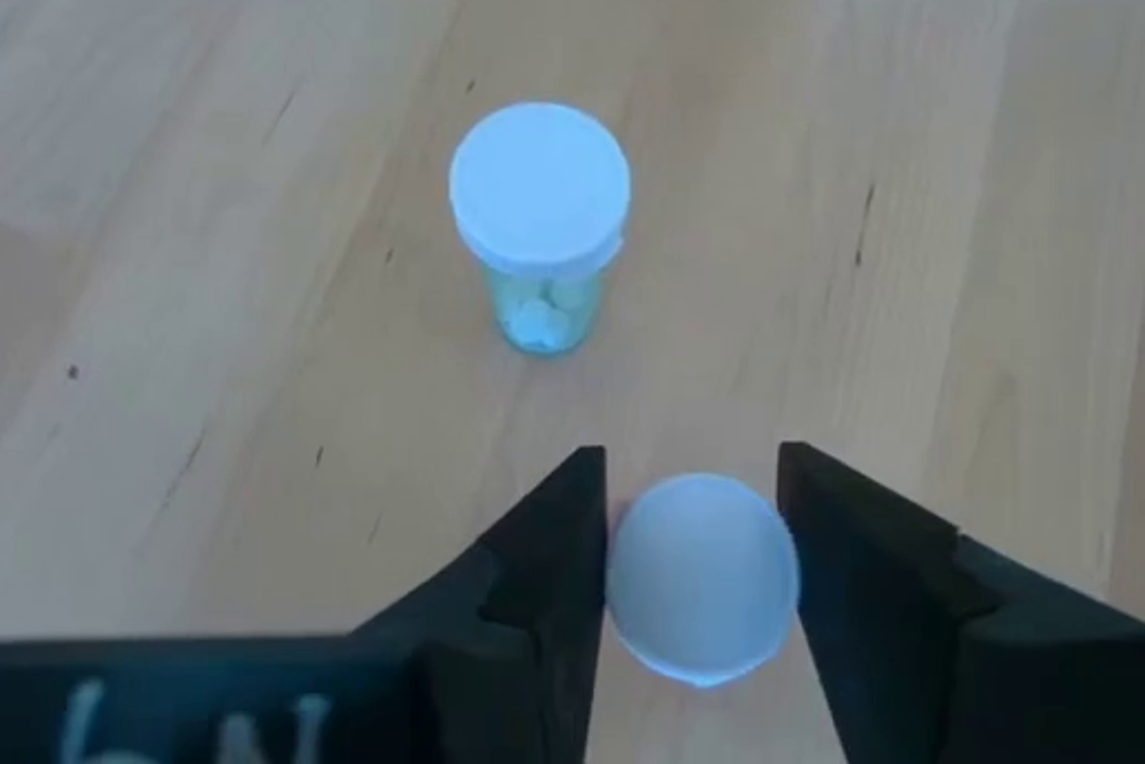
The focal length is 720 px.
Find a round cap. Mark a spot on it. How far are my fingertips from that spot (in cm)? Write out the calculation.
Where the fingertips would meet: at (699, 483), depth ≈ 10.9 cm
Round cap: at (537, 180), depth ≈ 10.4 cm
Forward = object depth - fingertip depth = 10.4 - 10.9 = -0.5 cm
Right of the fingertips ≈ -2.4 cm
Down from the fingertips ≈ -4.5 cm
Straight-line distance = sqrt(forward^2 + right^2 + down^2) = sqrt((-0.5)^2 + (-2.4)^2 + (-4.5)^2) = 5.1 cm
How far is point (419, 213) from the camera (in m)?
0.165
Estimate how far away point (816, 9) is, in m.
0.190
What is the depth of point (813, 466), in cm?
9.4
